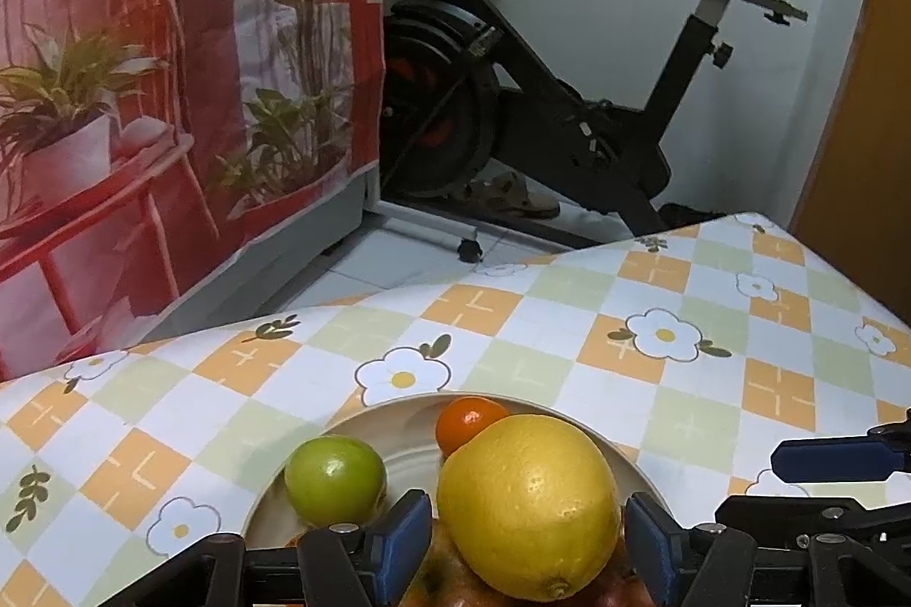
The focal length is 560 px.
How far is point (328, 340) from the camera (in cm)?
34.8
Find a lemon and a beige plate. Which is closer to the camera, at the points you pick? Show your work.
Lemon: pixel (529, 494), depth: about 13.5 cm
Beige plate: pixel (398, 428), depth: about 27.7 cm
Comparison: 13.5 < 27.7
Answer: lemon
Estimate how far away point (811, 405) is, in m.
0.345
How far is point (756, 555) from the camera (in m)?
0.094
